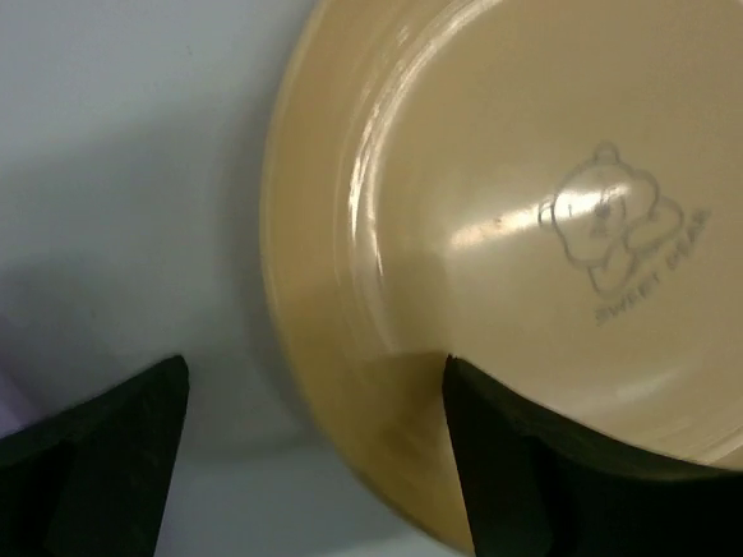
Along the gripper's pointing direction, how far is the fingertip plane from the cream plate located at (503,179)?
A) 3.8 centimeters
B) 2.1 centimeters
A)
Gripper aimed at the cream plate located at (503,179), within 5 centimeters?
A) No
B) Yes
A)
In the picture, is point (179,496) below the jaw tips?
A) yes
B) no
A)
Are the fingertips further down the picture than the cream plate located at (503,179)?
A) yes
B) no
A)
